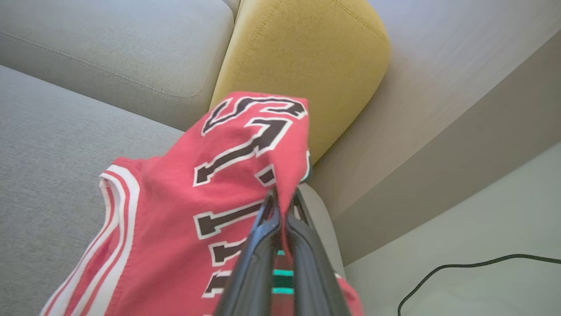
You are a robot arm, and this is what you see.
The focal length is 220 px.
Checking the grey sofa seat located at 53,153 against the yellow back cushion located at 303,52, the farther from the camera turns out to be the yellow back cushion.
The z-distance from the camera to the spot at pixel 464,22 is 33 cm.
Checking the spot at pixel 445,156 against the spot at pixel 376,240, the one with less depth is the spot at pixel 445,156.
